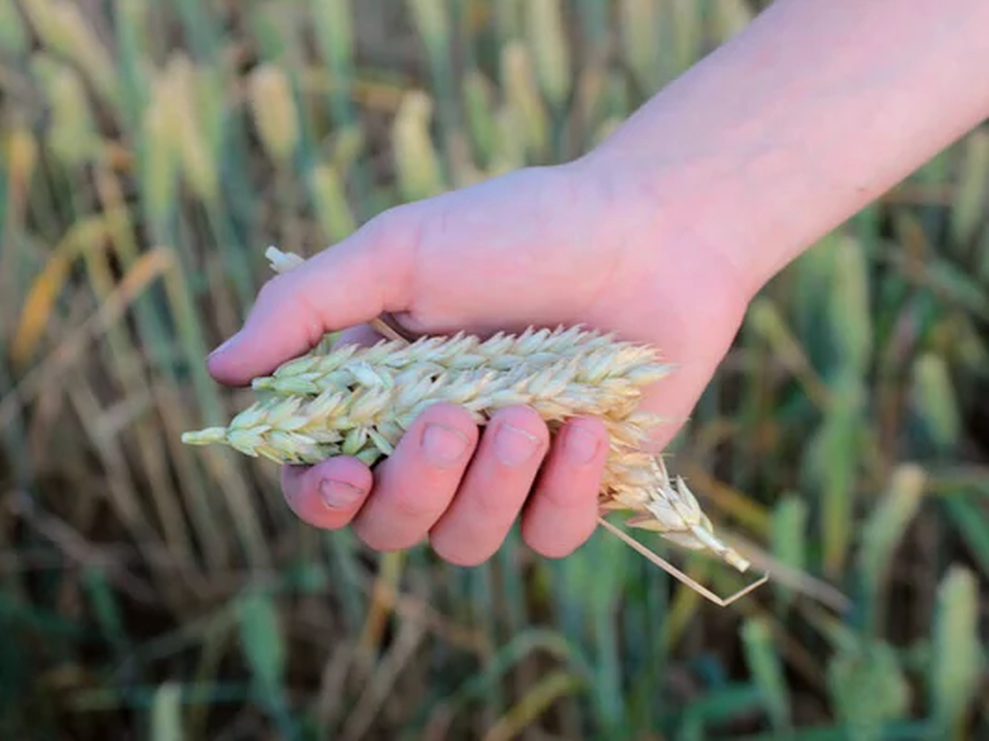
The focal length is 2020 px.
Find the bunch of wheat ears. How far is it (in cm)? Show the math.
Pixel: (483, 387)
Endpoints: (255, 381), (761, 582)
Span in the image = √((761 − 255)² + (582 − 381)²) = 544 px
Physical span ≈ 10.5 cm
Depth = focal length × physical span / span in the image = 2020 × 10.5 / 544 = 39.0 cm
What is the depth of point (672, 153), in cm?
43.9
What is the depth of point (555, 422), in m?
0.40
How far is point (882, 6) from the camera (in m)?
0.43
